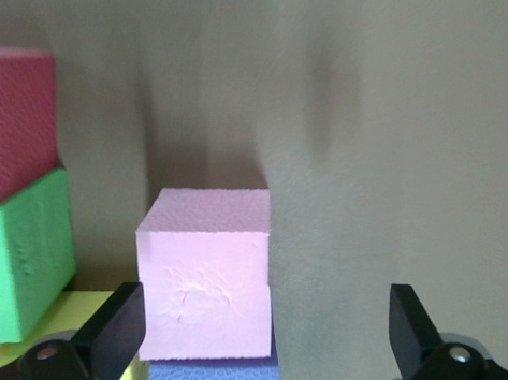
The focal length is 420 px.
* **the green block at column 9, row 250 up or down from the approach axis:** up
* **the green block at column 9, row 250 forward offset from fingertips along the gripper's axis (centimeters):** 0.8
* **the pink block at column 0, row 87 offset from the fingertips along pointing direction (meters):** 0.008
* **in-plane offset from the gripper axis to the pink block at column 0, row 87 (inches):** left 4.2; up 3.4
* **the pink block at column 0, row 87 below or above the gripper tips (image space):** above
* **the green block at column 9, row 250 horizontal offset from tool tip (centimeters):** left 10.7
